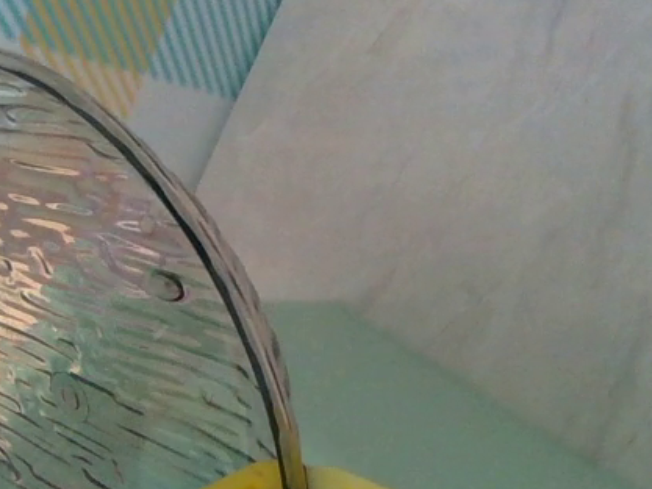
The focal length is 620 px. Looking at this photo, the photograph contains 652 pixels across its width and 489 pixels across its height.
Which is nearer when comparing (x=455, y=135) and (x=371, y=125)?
(x=455, y=135)

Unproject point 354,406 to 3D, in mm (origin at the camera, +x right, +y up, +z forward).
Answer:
(12, -74, 276)

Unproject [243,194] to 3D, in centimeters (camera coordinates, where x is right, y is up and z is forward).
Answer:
(-6.3, 3.8, 46.6)

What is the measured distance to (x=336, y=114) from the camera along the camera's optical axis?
414mm

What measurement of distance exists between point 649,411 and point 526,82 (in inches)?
7.01

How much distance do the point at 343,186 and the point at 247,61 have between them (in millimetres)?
135

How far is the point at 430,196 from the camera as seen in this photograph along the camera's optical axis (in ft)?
1.219

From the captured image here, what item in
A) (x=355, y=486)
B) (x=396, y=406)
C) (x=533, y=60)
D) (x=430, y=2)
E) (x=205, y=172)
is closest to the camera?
(x=355, y=486)

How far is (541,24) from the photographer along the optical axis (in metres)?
0.334

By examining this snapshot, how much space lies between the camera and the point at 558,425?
32.3 centimetres

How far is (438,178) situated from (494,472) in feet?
0.561

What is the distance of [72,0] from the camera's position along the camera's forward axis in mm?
355

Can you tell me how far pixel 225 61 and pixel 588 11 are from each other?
24.6cm

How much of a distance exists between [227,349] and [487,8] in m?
0.310

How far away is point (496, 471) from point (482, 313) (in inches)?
4.00

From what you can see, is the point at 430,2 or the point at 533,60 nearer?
the point at 533,60

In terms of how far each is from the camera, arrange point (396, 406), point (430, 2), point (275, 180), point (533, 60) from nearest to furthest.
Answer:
point (396, 406), point (533, 60), point (430, 2), point (275, 180)

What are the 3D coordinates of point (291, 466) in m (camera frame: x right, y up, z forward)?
(-0.005, -0.031, 0.084)

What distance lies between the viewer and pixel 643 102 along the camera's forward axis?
0.997 feet

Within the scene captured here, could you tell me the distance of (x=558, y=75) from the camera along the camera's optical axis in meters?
0.328

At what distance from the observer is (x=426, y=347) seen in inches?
14.60

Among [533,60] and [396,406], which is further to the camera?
[533,60]

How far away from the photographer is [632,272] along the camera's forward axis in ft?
1.000
